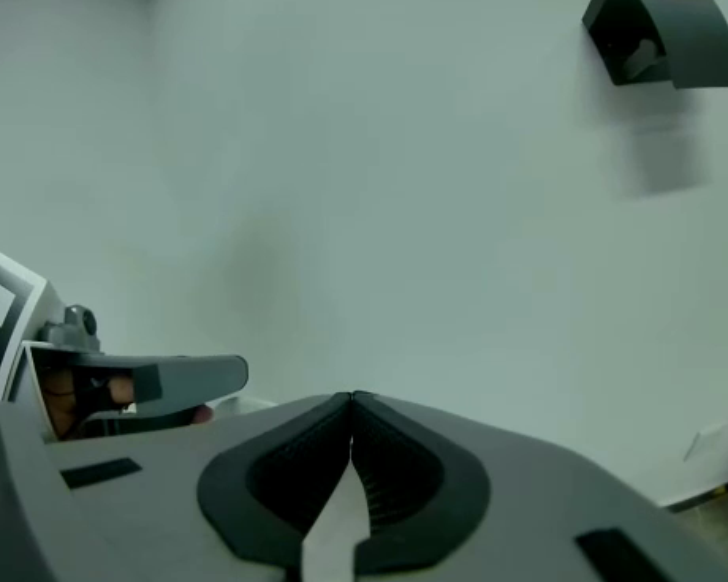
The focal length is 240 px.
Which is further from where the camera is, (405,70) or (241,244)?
(241,244)

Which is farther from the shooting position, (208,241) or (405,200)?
(208,241)

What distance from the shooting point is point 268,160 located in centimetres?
40.3

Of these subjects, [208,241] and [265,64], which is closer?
[265,64]

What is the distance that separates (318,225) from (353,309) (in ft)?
0.547

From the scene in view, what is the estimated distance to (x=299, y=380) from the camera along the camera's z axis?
60.9 cm

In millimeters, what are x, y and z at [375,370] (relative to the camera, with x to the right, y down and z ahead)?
(24, 163, 476)

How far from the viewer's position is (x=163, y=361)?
4.18 inches

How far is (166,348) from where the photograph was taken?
575mm

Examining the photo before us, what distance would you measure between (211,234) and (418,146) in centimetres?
55.5

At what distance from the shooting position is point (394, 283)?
1.270 ft

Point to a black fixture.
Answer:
[662,29]

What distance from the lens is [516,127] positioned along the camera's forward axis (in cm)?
23.0

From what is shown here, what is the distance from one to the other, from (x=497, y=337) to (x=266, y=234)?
0.473 metres

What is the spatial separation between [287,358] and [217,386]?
1.580 ft

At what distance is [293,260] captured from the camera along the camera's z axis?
1.525 feet

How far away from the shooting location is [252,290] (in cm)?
55.8

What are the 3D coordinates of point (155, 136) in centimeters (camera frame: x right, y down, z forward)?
(-69.3, -50.2, 53.5)
